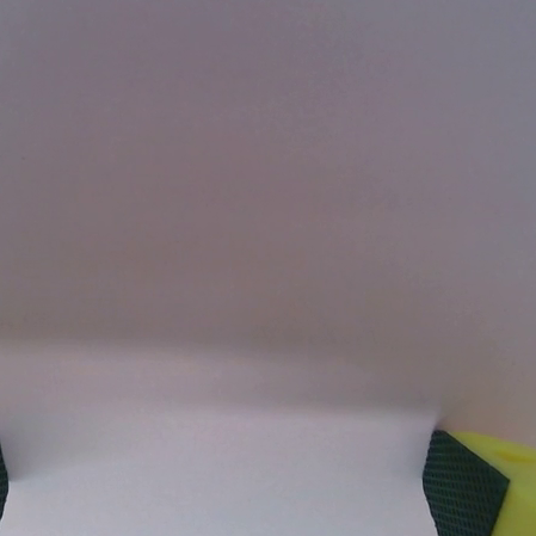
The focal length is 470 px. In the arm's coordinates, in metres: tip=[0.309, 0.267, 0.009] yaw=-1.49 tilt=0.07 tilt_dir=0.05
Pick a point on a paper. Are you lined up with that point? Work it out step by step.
Paper: pixel (213, 232)
Spot straight below the gripper: (214, 457)
Gap right in the picture ≈ 0.000 m
Gap up in the picture ≈ 0.047 m
Picture right, in the arm's axes = (cos(yaw), sin(yaw)) = (cos(-1.49), sin(-1.49)) = (0.081, -0.997)
Picture up, in the arm's axes = (-sin(yaw), cos(yaw)) = (0.997, 0.081)
Move = gap right × picture right + gap up × picture up = 0.000 × (0.081, -0.997) + 0.047 × (0.997, 0.081) = (0.047, 0.004) m
New position = tip + move = (0.309, 0.267) + (0.047, 0.004) = (0.356, 0.271) m
Distance to move = √(0.047² + 0.004²) = 0.047 m
Lined up (within 0.02 m)? 0.047 ≥ 0.02, so no
